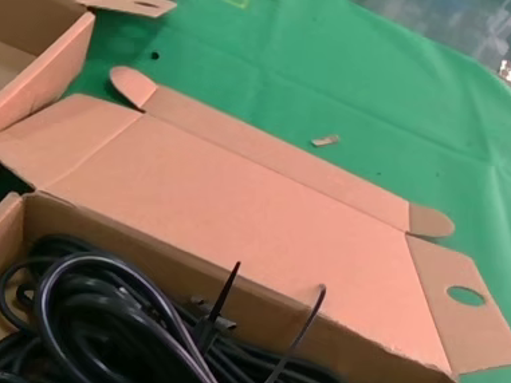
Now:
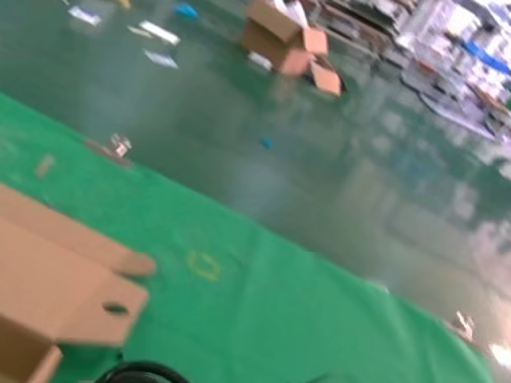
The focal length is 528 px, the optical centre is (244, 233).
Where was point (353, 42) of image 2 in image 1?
out of view
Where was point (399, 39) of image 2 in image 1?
out of view
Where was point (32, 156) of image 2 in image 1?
out of view
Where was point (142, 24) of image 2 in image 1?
out of view
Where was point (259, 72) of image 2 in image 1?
out of view
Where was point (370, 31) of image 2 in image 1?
out of view
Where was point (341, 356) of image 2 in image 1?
[380, 80]
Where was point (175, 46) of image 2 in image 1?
out of view
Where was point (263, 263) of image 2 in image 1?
[293, 0]
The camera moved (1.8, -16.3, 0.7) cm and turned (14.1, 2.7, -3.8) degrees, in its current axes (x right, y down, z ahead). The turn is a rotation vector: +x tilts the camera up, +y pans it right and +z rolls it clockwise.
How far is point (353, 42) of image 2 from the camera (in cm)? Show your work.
In image 1: out of view, so can't triangulate
Estimated depth ≈ 669.4 cm
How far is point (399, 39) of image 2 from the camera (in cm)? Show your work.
In image 1: out of view, so can't triangulate
Estimated depth ≈ 674.0 cm
